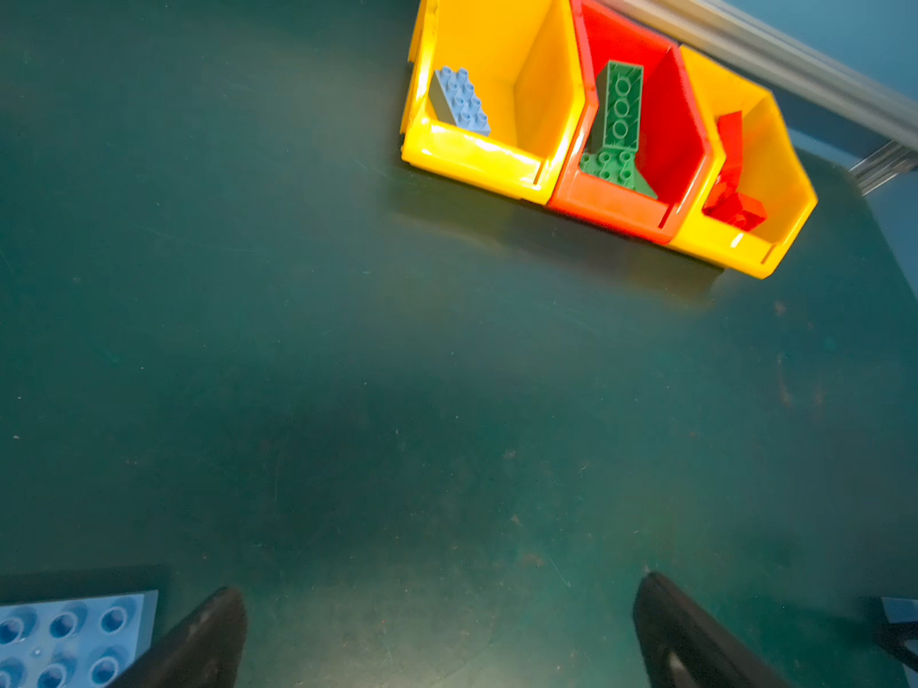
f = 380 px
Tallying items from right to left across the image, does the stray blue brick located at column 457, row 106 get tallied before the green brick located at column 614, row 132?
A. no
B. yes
A.

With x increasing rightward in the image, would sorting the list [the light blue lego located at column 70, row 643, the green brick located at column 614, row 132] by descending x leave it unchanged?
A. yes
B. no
B.

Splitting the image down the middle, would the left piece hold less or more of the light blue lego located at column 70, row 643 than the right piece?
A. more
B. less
A.

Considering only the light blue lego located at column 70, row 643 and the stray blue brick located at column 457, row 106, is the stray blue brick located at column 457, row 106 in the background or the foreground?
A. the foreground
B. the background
B.

